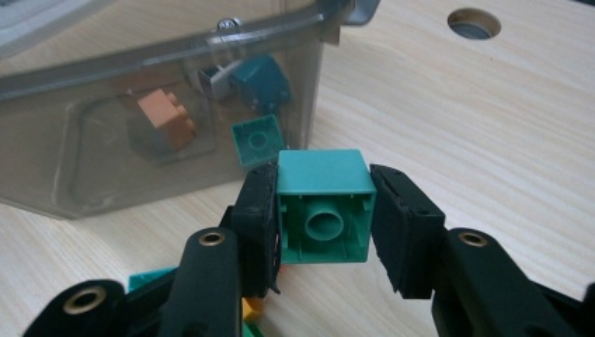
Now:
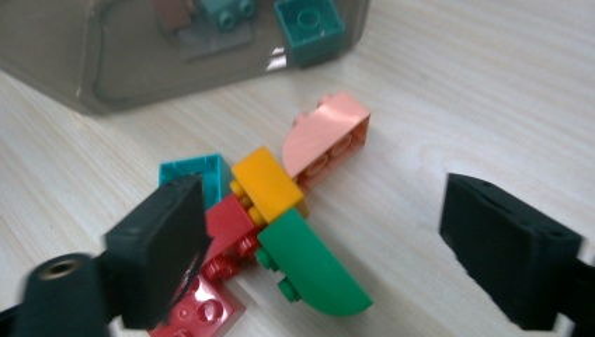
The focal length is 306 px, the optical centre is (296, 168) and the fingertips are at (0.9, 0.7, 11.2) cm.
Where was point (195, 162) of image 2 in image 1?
[161, 272]
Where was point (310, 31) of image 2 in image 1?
[259, 151]
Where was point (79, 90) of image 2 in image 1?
[55, 195]
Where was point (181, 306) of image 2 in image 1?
out of view
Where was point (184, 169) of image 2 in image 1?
[151, 278]
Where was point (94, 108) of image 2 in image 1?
[69, 211]
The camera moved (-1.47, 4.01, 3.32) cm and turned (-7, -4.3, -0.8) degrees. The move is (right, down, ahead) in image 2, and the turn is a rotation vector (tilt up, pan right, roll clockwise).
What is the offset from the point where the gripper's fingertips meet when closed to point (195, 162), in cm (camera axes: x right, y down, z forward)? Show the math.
Match in image 1: (161, 272)
Lens distortion: small
With the camera's turn undone = (161, 272) rotated by (7, 4.3, 0.8) degrees = (190, 228)
Parallax in y = 228 - 162 = 66 px
Pixels from centre = 228 - 168 = 60 px
Depth = (focal length * move down - pixels from centre * move ahead) / parallax = (306 * 4.01 - 60 * 3.32) / 66 = (1227.06 - 199.2) / 66 = 1027.86 / 66 = 15.6 cm
Right of the camera = (x - centre x) * depth / focal length = (195 - 296) * 15.6 / 306 = -5.1 cm
Down from the camera = (y - centre y) * depth / focal length = (162 - 168) * 15.6 / 306 = -0.3 cm
Offset = (right, down, depth) - fingertips = (-5.1, -0.3, 15.6) - (0.9, 0.7, 11.2) = (-6.0, -1.0, 4.4) cm
Would closing now pinch that exact spot? no
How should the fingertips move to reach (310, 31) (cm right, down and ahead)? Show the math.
Match in image 1: (259, 151)
Lens distortion: small
With the camera's turn undone = (259, 151) rotated by (7, 4.3, 0.8) degrees = (282, 113)
Parallax in y = 113 - 31 = 82 px
Pixels from centre = 113 - 168 = -55 px
Depth = (focal length * move down - pixels from centre * move ahead) / parallax = (306 * 4.01 - (-55) * 3.32) / 82 = (1227.06 - (-182.6)) / 82 = 1409.66 / 82 = 17.2 cm
Right of the camera = (x - centre x) * depth / focal length = (310 - 296) * 17.2 / 306 = 0.8 cm
Down from the camera = (y - centre y) * depth / focal length = (31 - 168) * 17.2 / 306 = -7.7 cm
Offset = (right, down, depth) - fingertips = (0.8, -7.7, 17.2) - (0.9, 0.7, 11.2) = (-0.1, -8.4, 6.0) cm
Would closing now pinch that exact spot? no
